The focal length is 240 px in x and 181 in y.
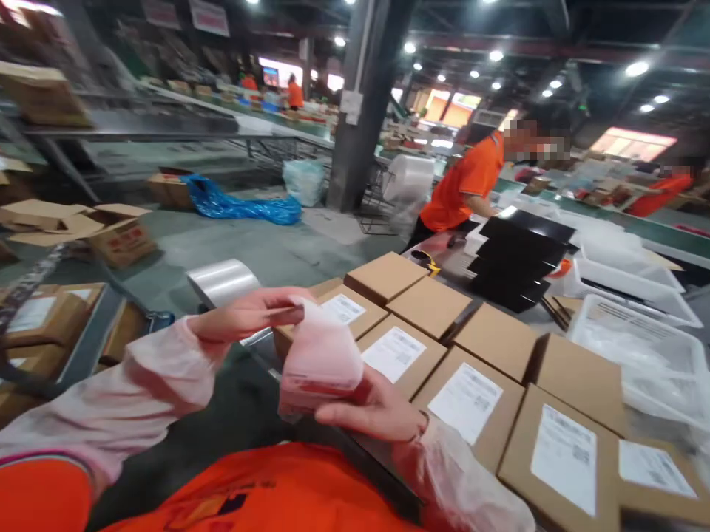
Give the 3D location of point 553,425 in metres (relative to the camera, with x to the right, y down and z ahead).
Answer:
(0.315, 0.338, 0.371)

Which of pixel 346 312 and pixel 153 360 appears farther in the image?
pixel 346 312

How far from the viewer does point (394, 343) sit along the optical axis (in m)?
0.442

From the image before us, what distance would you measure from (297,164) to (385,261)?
8.686 ft

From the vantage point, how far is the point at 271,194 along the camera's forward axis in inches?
135.12

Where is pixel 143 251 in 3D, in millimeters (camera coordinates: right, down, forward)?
(-1605, -140, 1765)

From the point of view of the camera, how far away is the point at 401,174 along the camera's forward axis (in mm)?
1845

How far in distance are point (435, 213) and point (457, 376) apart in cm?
114.4

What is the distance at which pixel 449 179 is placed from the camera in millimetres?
1218

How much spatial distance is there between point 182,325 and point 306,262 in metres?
1.800

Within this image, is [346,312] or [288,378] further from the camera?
[346,312]

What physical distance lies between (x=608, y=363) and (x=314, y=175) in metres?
2.924

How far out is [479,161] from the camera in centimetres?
106.4

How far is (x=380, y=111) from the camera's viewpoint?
6.614ft

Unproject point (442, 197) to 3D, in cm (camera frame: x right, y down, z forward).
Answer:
(46.6, -48.4, 126.1)

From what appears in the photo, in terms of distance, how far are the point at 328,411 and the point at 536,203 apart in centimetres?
202.1

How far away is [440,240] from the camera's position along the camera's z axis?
129.0 cm

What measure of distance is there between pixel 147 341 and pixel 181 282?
152.8 centimetres

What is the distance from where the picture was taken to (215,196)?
250.1 cm

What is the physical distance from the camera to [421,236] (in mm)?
1578
